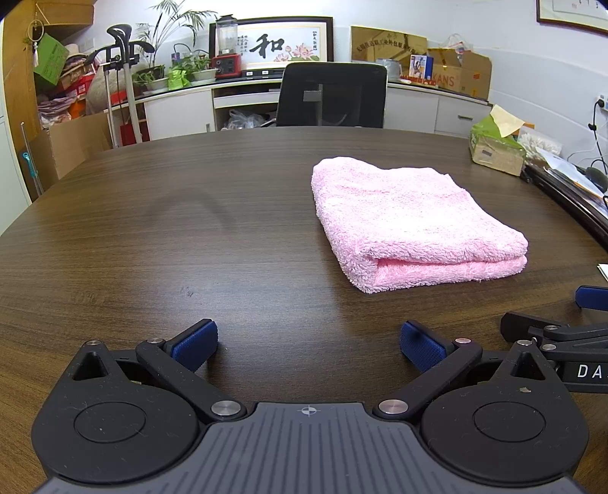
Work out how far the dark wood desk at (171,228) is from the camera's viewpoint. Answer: 23.8 centimeters
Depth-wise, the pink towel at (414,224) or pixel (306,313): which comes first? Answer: pixel (306,313)
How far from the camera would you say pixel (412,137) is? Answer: 49.3 centimeters
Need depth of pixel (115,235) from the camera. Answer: 23.0 centimeters
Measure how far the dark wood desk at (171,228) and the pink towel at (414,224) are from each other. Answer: 20.7 centimeters
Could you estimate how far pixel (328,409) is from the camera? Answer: 6.0 centimeters
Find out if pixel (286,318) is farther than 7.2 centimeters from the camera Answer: yes
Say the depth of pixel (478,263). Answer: 17.8 centimeters
